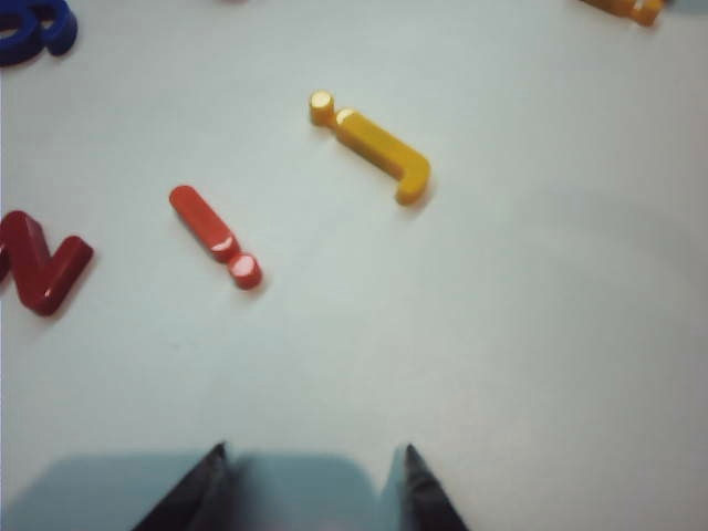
Relative to my fingers, the dark red zigzag letter at (45,277) is on my left.
From the lens, the dark red zigzag letter at (45,277) is about 4.6 inches away.
